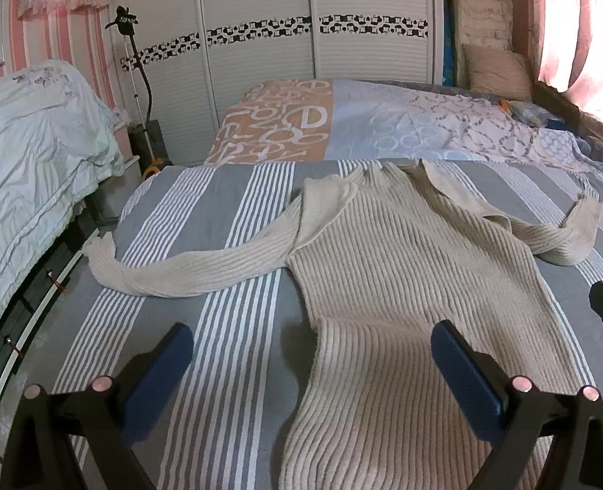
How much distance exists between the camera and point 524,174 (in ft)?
1.652

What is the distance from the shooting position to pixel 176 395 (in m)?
0.230

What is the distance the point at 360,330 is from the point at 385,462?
0.113m

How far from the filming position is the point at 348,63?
199.9cm

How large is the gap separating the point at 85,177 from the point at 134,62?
1531mm

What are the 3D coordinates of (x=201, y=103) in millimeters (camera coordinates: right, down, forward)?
(-920, -1274, 2298)

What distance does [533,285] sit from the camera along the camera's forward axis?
26.6 centimetres

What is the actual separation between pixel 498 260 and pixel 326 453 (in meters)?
0.301

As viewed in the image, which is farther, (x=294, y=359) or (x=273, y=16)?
(x=273, y=16)

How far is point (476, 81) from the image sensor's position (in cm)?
180.0

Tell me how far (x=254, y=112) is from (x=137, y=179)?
4.628 ft

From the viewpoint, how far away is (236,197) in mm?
505

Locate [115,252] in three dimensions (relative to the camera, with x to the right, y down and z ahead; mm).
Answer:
(-292, 14, 386)

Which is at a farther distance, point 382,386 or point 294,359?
point 294,359

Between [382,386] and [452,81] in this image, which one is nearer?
[382,386]

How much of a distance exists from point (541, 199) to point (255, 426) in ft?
1.998

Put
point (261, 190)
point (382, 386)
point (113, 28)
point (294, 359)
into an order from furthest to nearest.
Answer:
point (113, 28), point (261, 190), point (294, 359), point (382, 386)

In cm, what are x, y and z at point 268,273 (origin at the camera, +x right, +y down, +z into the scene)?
(-4.1, 3.4, 35.4)

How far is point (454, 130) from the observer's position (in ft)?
3.402

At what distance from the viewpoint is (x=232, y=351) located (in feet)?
0.885

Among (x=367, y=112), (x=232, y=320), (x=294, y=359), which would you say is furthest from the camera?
(x=367, y=112)

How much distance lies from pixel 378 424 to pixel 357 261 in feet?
0.633

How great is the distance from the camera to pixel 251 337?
282mm
